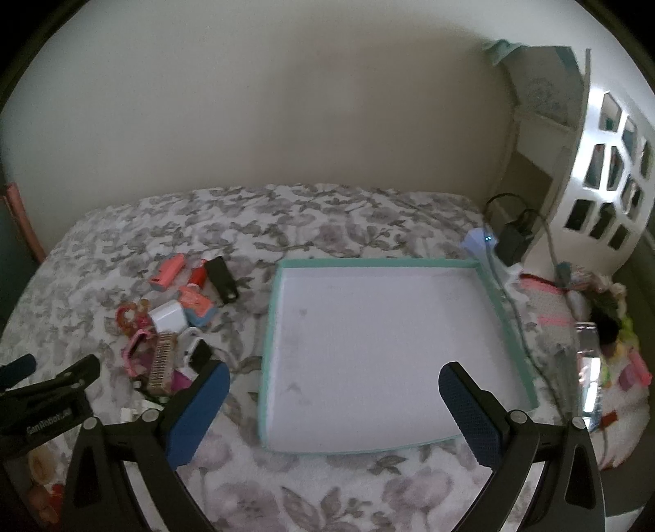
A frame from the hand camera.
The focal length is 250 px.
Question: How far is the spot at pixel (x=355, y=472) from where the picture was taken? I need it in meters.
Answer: 0.184 m

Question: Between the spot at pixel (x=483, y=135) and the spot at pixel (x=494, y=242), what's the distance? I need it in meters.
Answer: 0.314 m

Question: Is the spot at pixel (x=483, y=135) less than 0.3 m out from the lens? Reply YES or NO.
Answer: NO

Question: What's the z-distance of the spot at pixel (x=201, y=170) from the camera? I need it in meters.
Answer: 0.541 m

